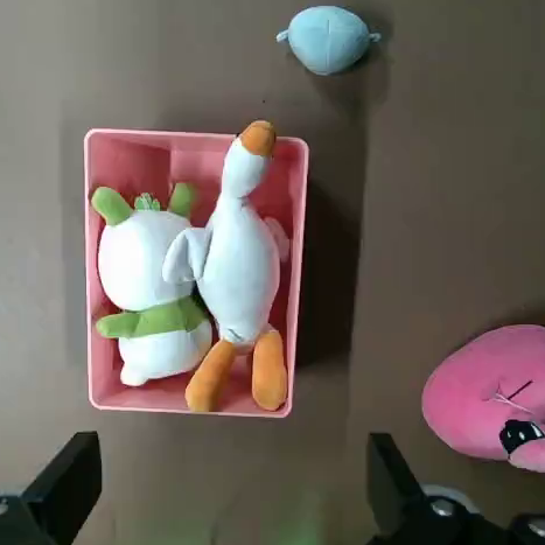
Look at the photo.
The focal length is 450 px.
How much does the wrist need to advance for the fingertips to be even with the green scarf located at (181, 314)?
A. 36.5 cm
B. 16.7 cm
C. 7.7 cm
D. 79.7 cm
A.

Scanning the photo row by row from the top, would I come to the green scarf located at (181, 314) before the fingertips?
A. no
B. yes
B.

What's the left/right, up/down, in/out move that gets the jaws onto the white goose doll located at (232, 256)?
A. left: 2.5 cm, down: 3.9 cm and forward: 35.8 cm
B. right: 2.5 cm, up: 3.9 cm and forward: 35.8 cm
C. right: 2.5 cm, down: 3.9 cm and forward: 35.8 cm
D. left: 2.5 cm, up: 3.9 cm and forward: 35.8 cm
D.

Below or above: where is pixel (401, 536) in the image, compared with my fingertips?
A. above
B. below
B.

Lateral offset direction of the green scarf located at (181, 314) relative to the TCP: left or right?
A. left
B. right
A.

